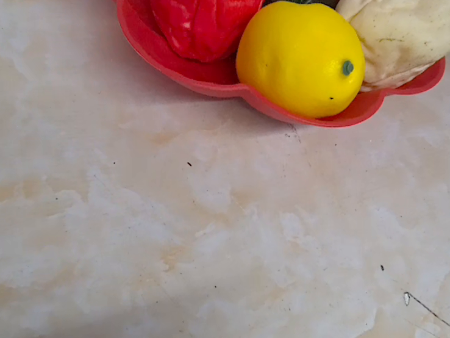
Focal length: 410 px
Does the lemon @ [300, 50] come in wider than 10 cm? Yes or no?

no

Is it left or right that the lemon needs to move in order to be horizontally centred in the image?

left

